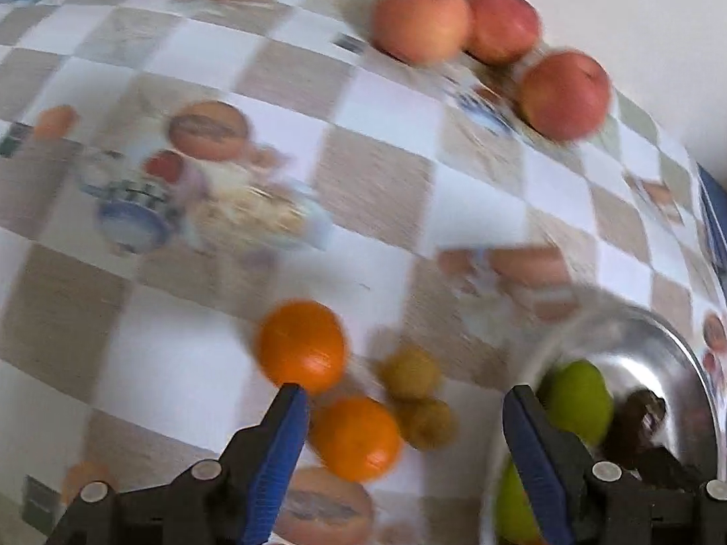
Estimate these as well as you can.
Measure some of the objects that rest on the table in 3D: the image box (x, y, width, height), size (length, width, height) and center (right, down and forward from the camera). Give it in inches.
- small brown round fruit: [378, 344, 65, 57]; [1.0, 0.9, 0.8]; [0.8, 1.9, 7.2] in

